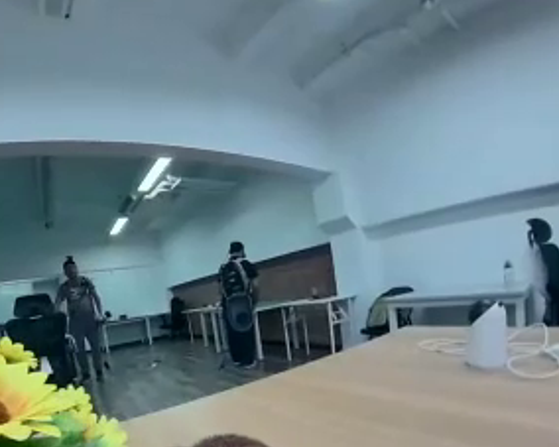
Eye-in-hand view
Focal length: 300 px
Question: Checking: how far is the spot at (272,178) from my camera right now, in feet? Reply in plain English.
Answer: 15.3 ft, roughly.

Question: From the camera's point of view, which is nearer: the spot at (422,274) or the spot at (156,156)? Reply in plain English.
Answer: The spot at (156,156), by the look of it.

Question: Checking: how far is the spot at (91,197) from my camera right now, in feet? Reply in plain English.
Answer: The camera is 16.2 ft from the spot at (91,197).

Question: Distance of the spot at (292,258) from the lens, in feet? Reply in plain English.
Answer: Depth: 14.2 ft.

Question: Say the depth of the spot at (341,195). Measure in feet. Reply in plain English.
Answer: Maybe 11.4 ft.

